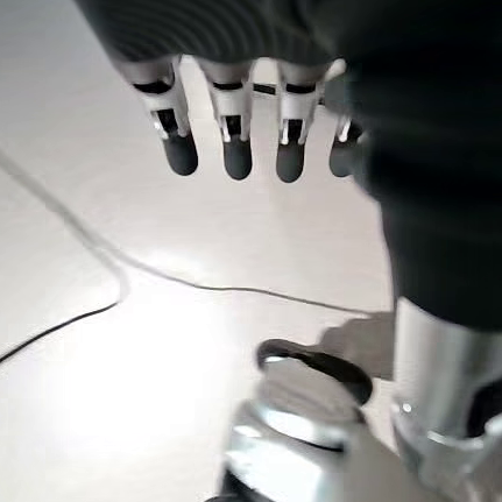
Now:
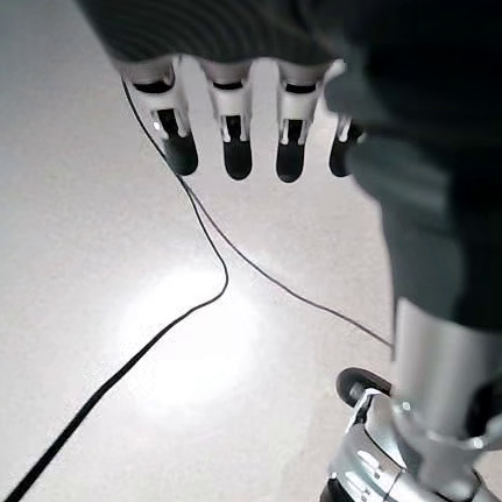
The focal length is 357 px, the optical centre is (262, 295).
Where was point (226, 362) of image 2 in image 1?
[138, 374]
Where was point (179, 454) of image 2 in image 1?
[109, 482]
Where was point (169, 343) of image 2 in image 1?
[72, 370]
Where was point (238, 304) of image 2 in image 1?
[138, 312]
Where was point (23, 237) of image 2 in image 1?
out of view
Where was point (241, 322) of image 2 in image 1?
[145, 329]
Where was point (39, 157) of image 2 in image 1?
out of view
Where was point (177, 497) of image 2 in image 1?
out of view
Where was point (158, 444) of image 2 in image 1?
[84, 478]
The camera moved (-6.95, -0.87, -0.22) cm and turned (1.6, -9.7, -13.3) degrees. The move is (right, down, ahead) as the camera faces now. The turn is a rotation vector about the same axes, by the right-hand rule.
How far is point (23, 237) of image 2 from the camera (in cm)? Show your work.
In image 1: out of view, so can't triangulate
Depth by eye: about 83.4 cm
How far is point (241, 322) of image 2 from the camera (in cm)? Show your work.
In image 1: (145, 329)
Lens distortion: small
Without the rotation = (145, 329) rotated by (-1.6, 9.7, 13.3) degrees = (203, 317)
Disparity in x = 203 - 241 = -38 px
Pixels from centre = 203 - 262 = -59 px
Depth = (focal length * move right - pixels from centre * move ahead) / disparity = (357 * (-6.95) - (-59) * (-0.22)) / (-38) = (-2481.15 - 12.98) / (-38) = -2494.13 / (-38) = 65.6 cm
